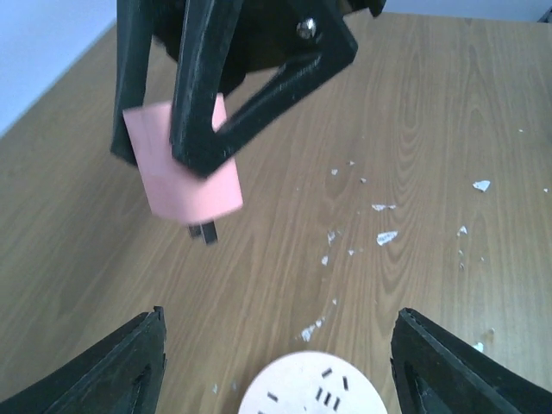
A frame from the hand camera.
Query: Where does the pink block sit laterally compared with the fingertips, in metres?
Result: 0.032 metres to the left
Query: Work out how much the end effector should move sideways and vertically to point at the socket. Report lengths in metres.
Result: 0.023 metres to the right and 0.133 metres down
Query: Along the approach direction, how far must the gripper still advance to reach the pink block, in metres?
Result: approximately 0.040 metres
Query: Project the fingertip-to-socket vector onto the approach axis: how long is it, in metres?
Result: approximately 0.086 metres
